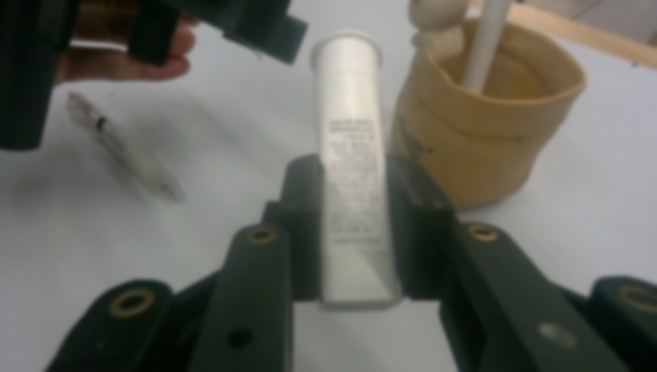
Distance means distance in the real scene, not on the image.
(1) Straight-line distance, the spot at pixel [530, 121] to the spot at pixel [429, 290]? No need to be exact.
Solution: Around 97mm
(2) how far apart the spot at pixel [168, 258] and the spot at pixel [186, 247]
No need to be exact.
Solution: Around 10mm
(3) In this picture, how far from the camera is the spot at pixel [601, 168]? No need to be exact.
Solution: Around 212mm
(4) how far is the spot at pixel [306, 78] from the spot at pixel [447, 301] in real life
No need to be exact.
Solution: Around 238mm
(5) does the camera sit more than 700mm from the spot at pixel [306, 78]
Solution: Nope
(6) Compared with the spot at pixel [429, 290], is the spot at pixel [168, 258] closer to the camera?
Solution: Nope
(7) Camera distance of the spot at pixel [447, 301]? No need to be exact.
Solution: Around 76mm
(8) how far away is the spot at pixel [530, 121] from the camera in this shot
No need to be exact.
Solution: Around 137mm
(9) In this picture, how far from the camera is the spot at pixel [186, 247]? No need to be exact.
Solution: Around 175mm
